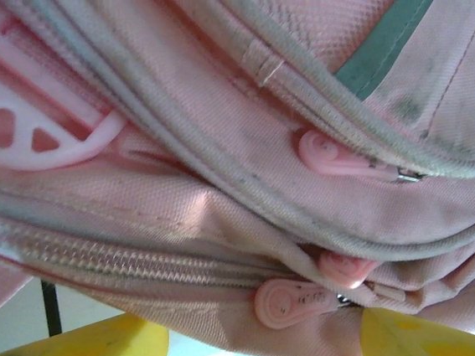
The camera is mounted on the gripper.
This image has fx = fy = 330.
### How far to the left or right of where the gripper is pointing is the grey-green strip @ (370, 63) in inches?
To be in line with the grey-green strip @ (370, 63), the fingertips should slide 1.1 in right.

### from the fingertips, is the backpack @ (335, 140) under 5 in away
(Y/N)
Y

### Wrist camera view: which way, up or down, to aim the gripper at the grey-green strip @ (370, 63)?
To face the grey-green strip @ (370, 63) head-on, the arm should shift in its camera frame up.

### How far should the end effector advance along its axis to be level with the grey-green strip @ (370, 63) in inches?
Looking down the gripper's axis, the fingertips are behind the grey-green strip @ (370, 63) by 0.9 in.

